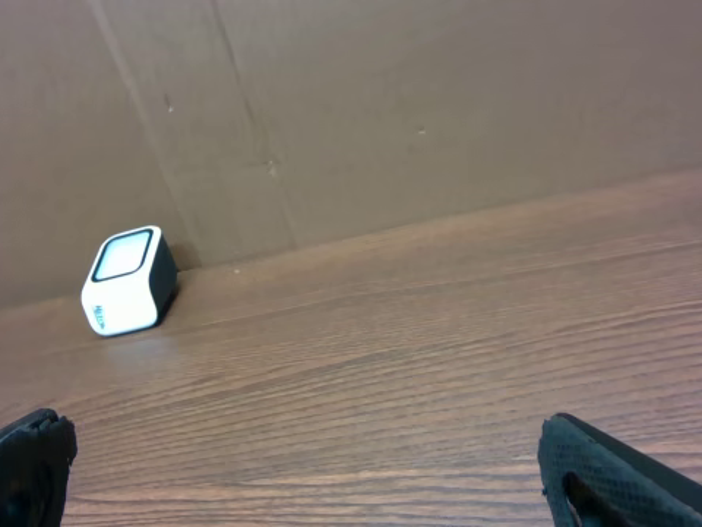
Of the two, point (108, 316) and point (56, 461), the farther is point (108, 316).
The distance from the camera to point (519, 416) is 0.317 metres.
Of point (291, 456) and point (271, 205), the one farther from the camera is point (271, 205).
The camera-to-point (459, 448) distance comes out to 0.305 metres.
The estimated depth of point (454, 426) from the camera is 0.321 metres.
